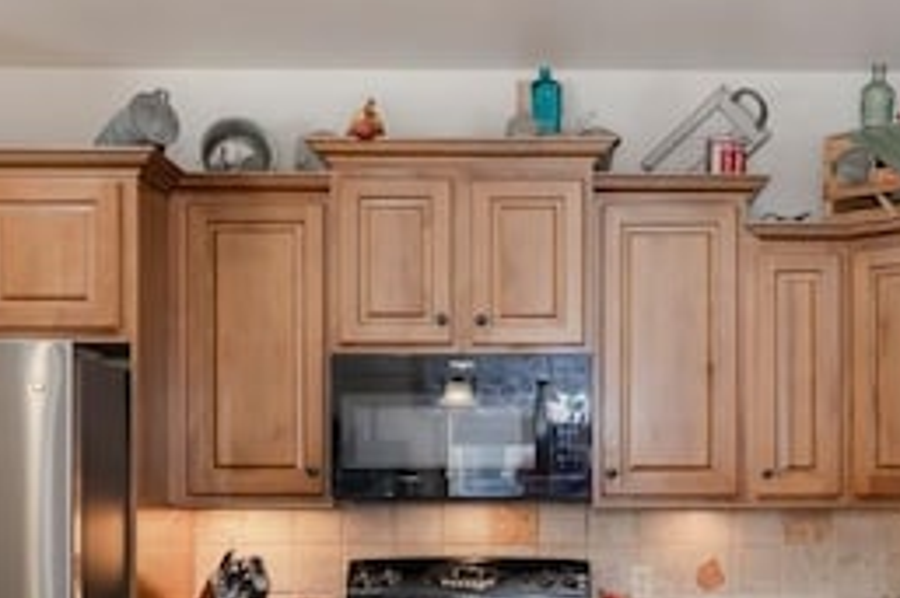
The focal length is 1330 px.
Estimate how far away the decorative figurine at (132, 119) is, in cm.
382.4
